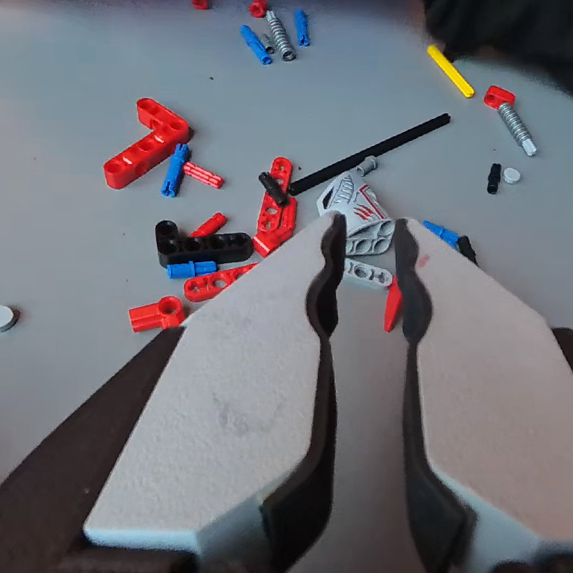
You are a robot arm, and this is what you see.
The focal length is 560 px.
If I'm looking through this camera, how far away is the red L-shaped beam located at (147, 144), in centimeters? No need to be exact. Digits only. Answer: 22
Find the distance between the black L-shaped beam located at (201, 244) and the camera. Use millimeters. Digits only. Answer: 201
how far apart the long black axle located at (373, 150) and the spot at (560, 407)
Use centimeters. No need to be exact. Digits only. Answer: 18
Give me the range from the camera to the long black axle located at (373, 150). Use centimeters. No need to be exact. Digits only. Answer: 24
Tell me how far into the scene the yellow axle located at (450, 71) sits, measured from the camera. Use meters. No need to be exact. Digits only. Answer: 0.28
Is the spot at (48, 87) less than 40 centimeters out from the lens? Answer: yep
